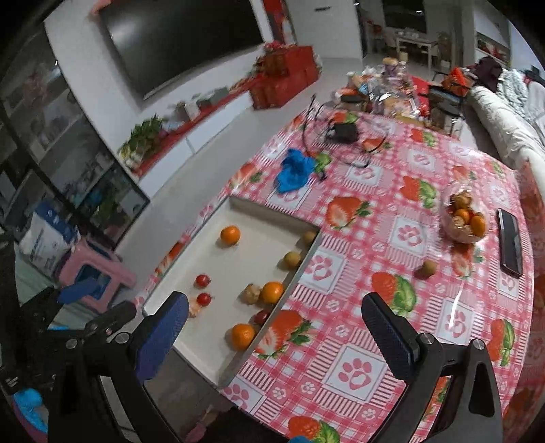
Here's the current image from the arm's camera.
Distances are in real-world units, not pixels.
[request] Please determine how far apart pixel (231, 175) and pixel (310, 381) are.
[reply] approx. 4.4 feet
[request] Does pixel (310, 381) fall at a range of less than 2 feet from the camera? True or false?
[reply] true
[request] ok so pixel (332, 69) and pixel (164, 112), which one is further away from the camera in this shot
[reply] pixel (332, 69)
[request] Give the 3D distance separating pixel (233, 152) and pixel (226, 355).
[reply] approx. 5.1 feet
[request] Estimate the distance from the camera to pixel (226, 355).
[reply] approx. 0.9 feet
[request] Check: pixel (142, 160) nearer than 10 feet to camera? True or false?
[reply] true
